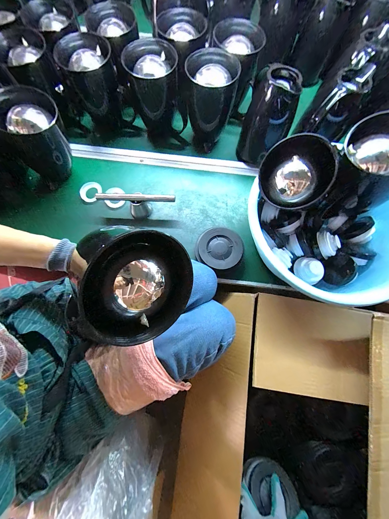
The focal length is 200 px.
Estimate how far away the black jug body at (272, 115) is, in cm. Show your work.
Opposite edges: (285, 64), (253, 167)
Physical span ~ 28.7 cm
Span in the image = sqrt((285 - 253)**2 + (167 - 64)**2) = 108 px
Depth = focal length * physical span / span in the image = 200 * 28.7 / 108 = 53.1 cm
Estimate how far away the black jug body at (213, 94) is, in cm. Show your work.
Opposite edges: (201, 48), (209, 152)
Physical span ~ 28.9 cm
Span in the image = sqrt((209 - 201)**2 + (152 - 48)**2) = 104 px
Depth = focal length * physical span / span in the image = 200 * 28.9 / 104 = 55.6 cm
